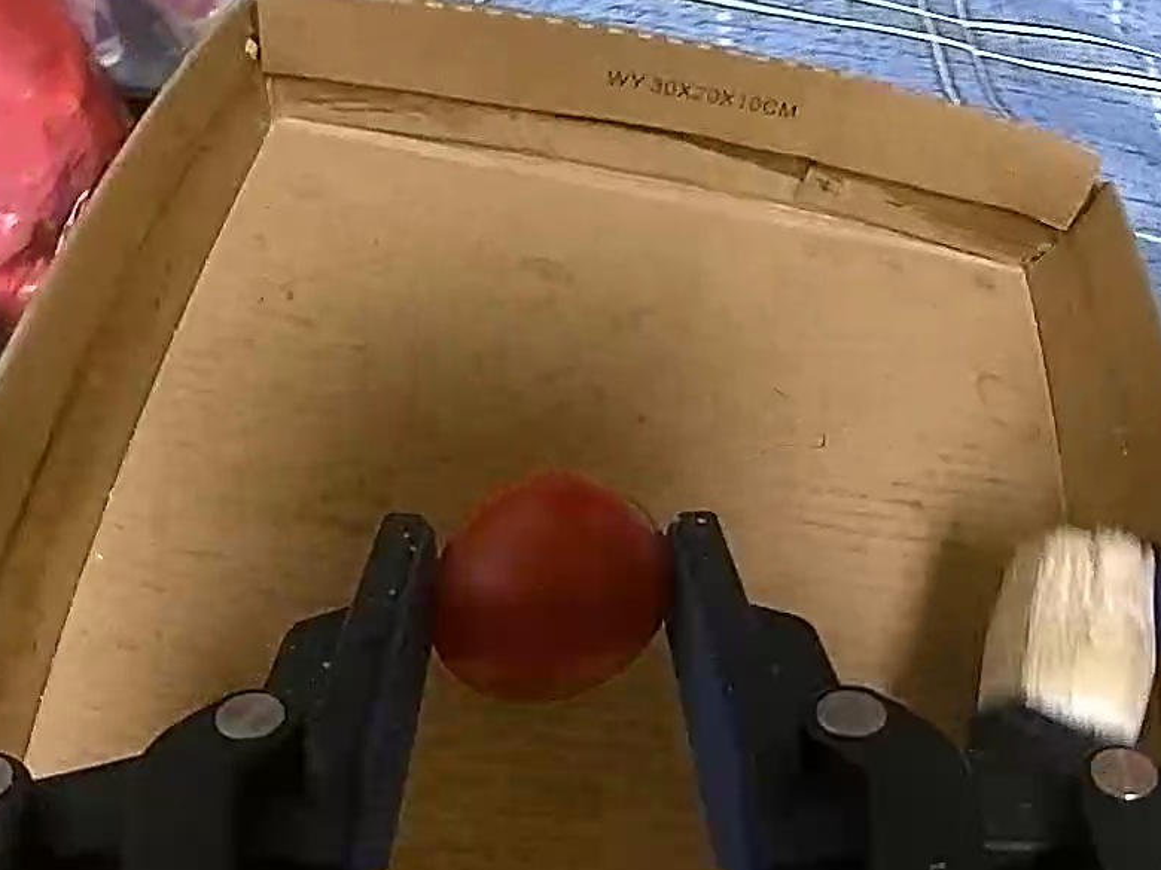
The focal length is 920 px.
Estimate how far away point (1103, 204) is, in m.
0.187
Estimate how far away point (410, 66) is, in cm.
20.2
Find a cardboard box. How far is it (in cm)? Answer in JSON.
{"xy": [393, 255], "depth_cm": 19.0}
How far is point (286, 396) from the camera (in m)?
0.168
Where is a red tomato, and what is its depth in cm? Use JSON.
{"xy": [558, 576], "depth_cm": 10.5}
